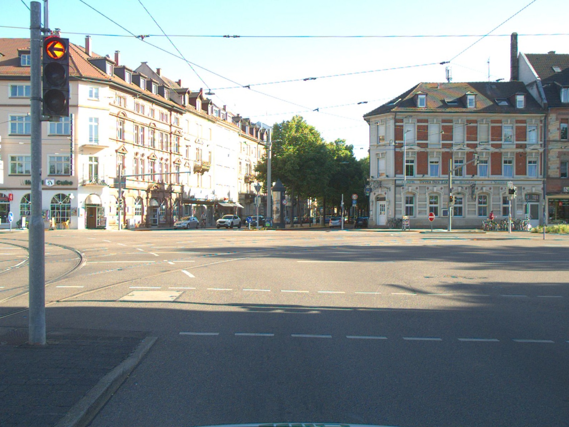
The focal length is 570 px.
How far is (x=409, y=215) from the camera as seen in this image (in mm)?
58464

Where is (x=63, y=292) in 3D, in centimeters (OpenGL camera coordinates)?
(-384, -131, -993)

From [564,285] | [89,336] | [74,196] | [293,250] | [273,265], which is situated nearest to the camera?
[89,336]

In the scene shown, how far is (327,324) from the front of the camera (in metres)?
7.69

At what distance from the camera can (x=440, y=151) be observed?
58117 mm

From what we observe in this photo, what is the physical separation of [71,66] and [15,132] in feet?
187

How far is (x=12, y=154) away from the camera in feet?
186

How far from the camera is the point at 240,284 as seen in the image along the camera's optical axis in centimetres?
1137

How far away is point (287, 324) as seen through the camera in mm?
7643

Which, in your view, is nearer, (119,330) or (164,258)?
(119,330)

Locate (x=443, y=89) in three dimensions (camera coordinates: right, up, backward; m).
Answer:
(17.20, 12.81, -62.25)

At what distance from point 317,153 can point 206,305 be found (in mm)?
61277

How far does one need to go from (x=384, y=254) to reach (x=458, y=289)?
25.6 ft

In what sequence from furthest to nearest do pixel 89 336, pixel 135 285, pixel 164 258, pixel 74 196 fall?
1. pixel 74 196
2. pixel 164 258
3. pixel 135 285
4. pixel 89 336

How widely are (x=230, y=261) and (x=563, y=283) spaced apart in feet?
27.6

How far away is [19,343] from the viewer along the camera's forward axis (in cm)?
610

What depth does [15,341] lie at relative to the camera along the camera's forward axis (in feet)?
20.4

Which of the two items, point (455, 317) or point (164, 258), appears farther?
point (164, 258)

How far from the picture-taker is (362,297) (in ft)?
33.4

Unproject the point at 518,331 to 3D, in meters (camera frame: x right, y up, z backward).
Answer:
(3.07, -1.47, -7.59)

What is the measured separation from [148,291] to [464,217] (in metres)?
52.2

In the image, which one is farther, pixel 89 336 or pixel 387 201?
pixel 387 201

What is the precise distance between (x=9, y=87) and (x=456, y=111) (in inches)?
1757
